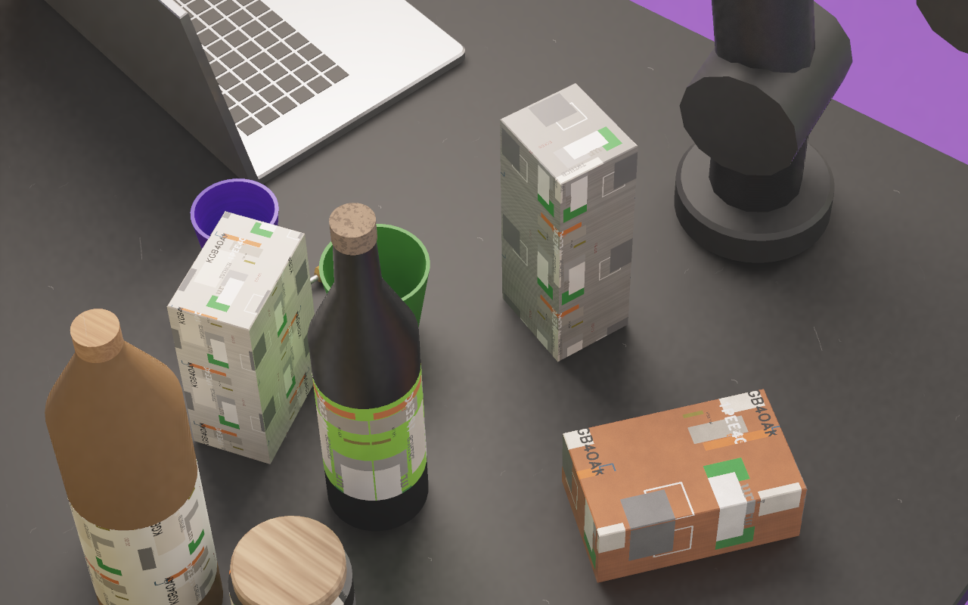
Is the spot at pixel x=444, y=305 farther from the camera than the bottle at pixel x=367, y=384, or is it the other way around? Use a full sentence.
Ranking the spot at pixel x=444, y=305 and the bottle at pixel x=367, y=384 by depth, the farther comes out as the spot at pixel x=444, y=305.
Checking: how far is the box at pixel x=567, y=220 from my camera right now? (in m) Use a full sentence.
The camera depth at the box at pixel x=567, y=220 is 1.55 m.
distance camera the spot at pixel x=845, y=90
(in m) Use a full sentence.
The distance between the camera and the spot at pixel x=845, y=90 comes out to 3.09 m.
